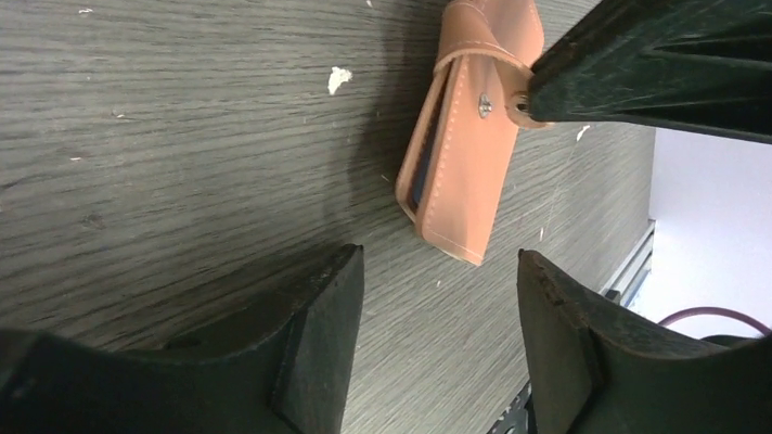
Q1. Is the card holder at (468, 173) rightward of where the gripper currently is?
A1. yes

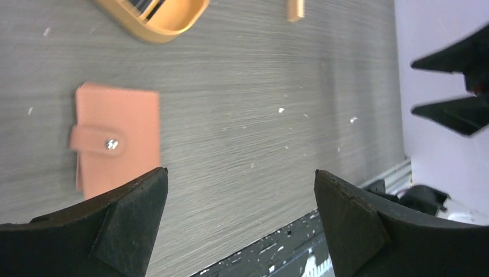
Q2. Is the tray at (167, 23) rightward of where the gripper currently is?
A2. no

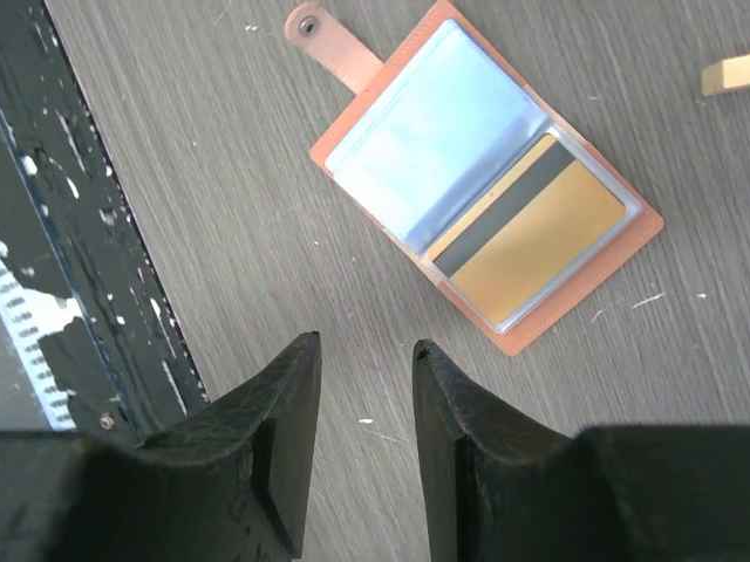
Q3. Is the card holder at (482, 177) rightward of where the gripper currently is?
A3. yes

